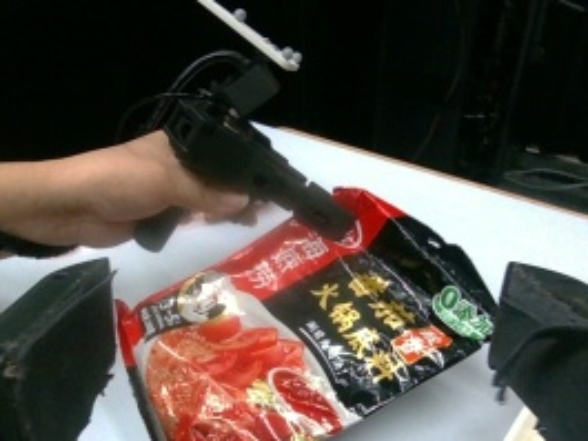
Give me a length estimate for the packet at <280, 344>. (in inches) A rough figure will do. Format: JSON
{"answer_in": 8}
